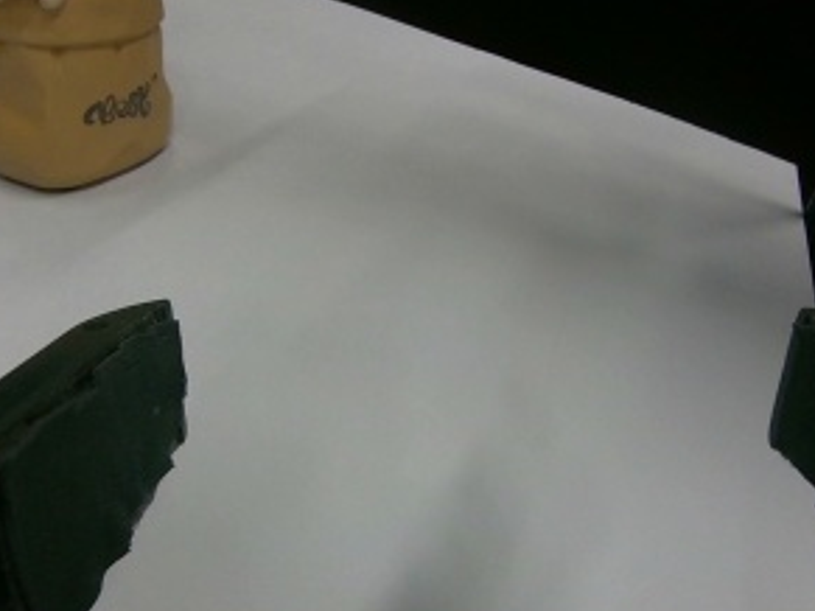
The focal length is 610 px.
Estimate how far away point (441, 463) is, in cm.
19.2
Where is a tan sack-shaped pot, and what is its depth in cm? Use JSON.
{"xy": [60, 88], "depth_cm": 22.6}
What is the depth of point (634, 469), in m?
0.205
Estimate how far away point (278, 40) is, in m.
0.418
